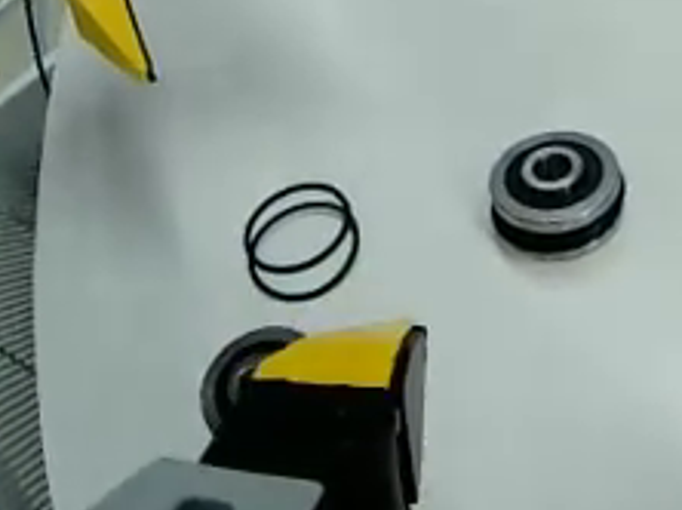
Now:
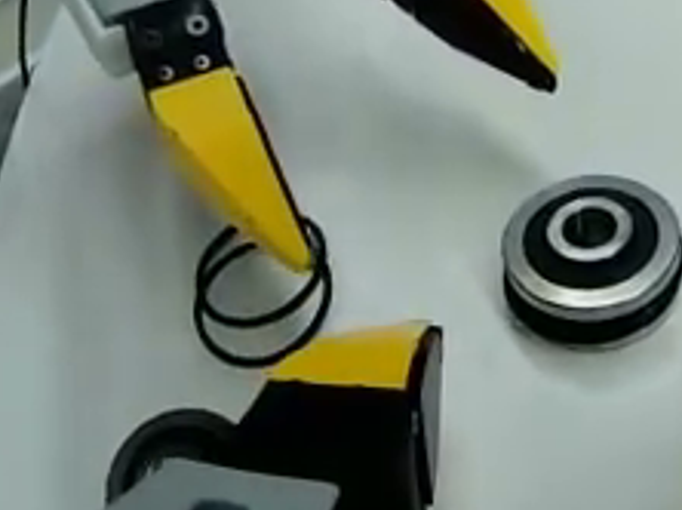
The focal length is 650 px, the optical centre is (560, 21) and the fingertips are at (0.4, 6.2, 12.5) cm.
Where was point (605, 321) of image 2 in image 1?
[567, 232]
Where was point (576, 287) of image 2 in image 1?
[543, 208]
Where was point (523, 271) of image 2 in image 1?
[505, 200]
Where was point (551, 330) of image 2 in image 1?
[526, 242]
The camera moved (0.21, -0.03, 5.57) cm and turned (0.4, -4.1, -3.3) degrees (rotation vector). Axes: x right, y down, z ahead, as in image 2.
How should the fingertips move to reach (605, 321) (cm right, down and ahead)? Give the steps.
Match in image 1: (567, 232)
Lens distortion: too large to triangulate
Estimated depth ~ 12.8 cm
Right of the camera ~ 1.0 cm
Down from the camera ~ 6.4 cm
From the fingertips = (right, down, depth) - fingertips = (1.0, 6.4, 12.8) - (0.4, 6.2, 12.5) = (0.6, 0.2, 0.3) cm
Is that point where the fingertips would close? yes
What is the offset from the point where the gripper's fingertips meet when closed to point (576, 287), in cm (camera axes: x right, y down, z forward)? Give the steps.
Match in image 1: (543, 208)
Lens distortion: too large to triangulate
Estimated depth ~ 13.2 cm
Right of the camera ~ 0.3 cm
Down from the camera ~ 5.7 cm
From the fingertips = (right, down, depth) - fingertips = (0.3, 5.7, 13.2) - (0.4, 6.2, 12.5) = (-0.1, -0.5, 0.7) cm
Is that point where the fingertips would close? maybe
